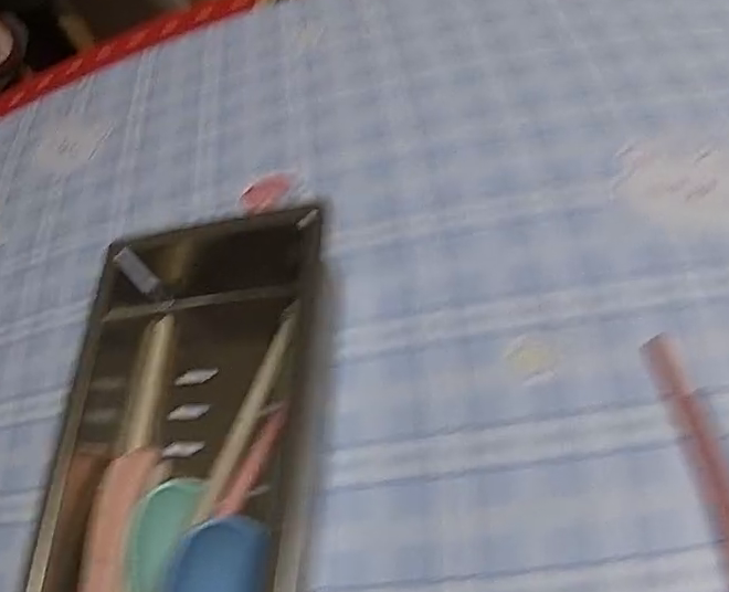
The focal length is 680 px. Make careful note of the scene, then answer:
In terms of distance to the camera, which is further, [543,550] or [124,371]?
[124,371]

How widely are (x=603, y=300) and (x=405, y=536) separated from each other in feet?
0.364

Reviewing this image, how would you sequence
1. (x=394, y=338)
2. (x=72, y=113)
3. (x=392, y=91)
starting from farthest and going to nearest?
1. (x=72, y=113)
2. (x=392, y=91)
3. (x=394, y=338)

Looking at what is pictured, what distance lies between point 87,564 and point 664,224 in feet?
0.820

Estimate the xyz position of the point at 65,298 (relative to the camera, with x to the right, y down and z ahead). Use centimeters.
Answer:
(-14.9, -0.2, 32.0)

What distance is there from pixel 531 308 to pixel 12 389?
0.239 metres

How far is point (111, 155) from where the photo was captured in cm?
38.0

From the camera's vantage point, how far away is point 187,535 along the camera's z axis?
0.191m

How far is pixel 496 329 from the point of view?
0.804ft

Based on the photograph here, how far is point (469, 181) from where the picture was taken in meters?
0.288

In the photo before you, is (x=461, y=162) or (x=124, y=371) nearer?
(x=124, y=371)

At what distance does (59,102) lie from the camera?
44.4 cm

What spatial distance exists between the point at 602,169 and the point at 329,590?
20.0cm

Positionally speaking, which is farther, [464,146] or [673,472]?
[464,146]

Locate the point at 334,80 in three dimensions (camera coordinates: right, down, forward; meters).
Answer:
(-0.011, -0.117, 0.356)

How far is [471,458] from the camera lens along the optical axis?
0.721 feet

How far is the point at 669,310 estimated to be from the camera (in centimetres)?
23.1

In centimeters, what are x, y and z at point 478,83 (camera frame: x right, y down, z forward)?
(6.0, -10.6, 32.5)

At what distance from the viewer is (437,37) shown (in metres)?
0.355

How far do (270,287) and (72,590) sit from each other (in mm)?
143

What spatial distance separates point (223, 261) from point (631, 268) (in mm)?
158

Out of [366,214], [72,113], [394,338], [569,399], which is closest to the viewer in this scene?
[569,399]

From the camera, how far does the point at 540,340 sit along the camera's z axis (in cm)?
23.8
